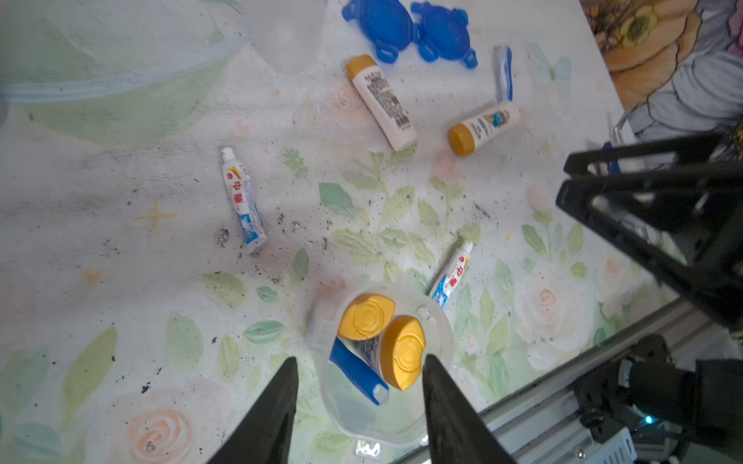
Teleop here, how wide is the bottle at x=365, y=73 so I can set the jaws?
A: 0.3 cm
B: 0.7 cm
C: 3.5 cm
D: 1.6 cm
C
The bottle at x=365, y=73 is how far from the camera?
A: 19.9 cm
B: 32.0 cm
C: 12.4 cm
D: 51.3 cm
B
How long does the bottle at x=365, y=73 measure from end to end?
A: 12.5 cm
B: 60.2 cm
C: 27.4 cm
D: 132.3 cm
A
